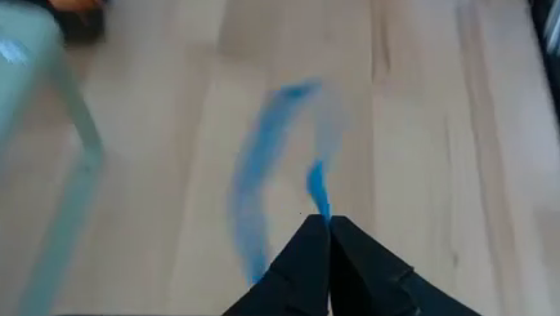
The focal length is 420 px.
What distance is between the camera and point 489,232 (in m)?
0.34

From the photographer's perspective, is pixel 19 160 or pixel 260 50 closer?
pixel 19 160

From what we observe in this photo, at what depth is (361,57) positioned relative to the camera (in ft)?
1.28

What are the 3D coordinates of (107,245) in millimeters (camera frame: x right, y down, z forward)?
(-115, 58, 278)

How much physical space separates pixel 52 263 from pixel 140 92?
14.1cm

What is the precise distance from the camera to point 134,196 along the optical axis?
0.29 m

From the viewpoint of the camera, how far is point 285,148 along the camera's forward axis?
1.094 ft

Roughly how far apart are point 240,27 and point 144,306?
24.6 cm

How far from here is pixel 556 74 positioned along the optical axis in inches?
16.79

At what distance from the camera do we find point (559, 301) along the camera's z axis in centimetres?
32.0

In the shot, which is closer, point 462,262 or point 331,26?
point 462,262

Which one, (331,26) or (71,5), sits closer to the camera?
(71,5)

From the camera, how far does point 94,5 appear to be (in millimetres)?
319

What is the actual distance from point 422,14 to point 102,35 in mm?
310

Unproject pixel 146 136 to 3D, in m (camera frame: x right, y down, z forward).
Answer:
(-0.102, -0.017, 0.317)

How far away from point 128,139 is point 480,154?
0.974 ft

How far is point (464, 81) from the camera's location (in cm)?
40.0
